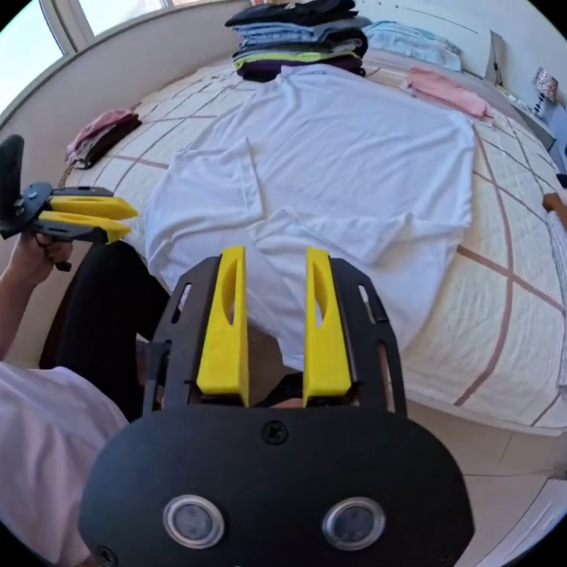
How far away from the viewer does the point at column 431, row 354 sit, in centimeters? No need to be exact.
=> 17
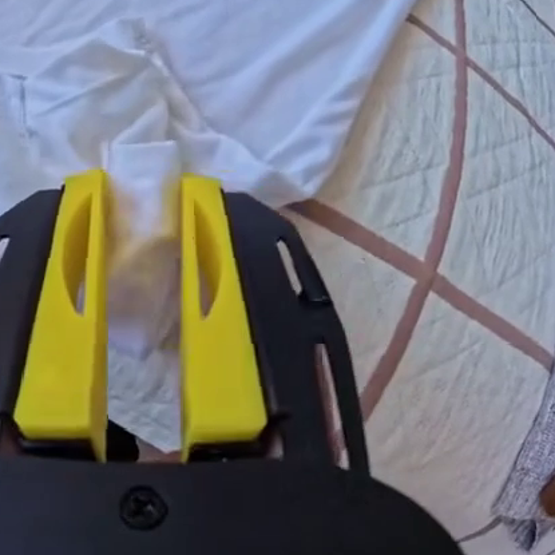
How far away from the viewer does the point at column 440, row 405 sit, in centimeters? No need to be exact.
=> 20
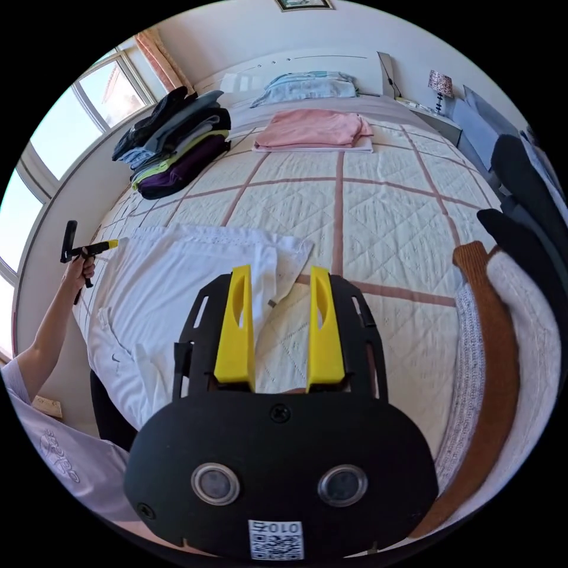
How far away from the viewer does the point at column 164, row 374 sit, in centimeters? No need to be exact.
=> 16
